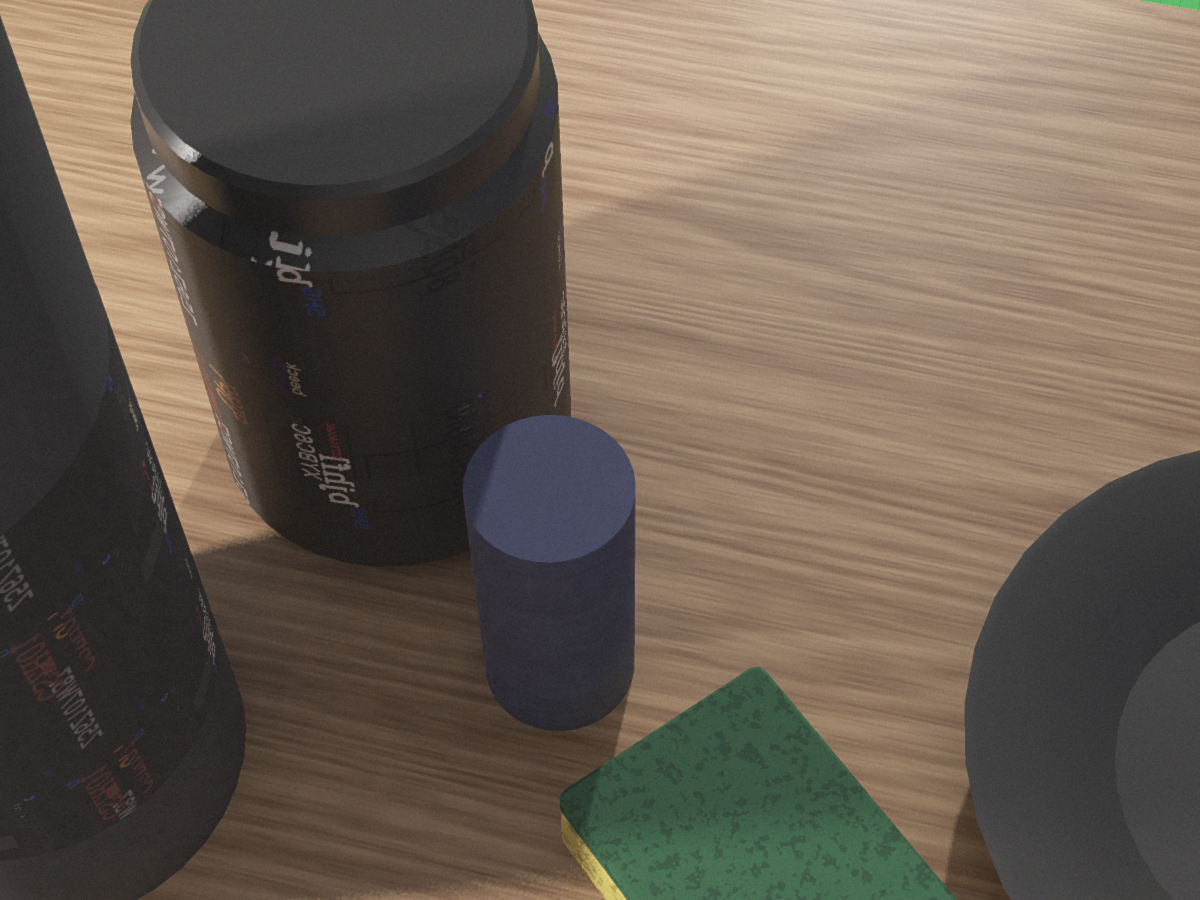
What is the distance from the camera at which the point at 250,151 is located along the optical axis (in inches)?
15.94

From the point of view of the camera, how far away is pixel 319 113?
41.0cm

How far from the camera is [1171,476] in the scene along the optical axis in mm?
512

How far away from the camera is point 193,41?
1.380 ft

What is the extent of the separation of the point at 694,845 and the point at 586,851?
2.5 centimetres

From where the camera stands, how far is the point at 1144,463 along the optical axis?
0.535m

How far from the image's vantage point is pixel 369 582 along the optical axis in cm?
51.9

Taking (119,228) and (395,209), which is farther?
(119,228)

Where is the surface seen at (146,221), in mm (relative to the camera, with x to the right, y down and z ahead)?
(-126, -64, 581)

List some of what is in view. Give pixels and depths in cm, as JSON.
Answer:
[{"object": "jar", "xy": [359, 248], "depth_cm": 41.3}]

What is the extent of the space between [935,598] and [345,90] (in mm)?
199

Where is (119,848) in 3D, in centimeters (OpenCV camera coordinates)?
(-10.4, 8.6, 45.2)

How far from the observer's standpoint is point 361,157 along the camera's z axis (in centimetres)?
40.4

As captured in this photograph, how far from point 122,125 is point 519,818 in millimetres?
244

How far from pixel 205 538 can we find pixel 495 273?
0.437 ft

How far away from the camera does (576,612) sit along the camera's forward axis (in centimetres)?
44.8

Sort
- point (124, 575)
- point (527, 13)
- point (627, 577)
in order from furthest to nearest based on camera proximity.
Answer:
point (627, 577) > point (527, 13) > point (124, 575)

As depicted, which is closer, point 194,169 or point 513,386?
point 194,169
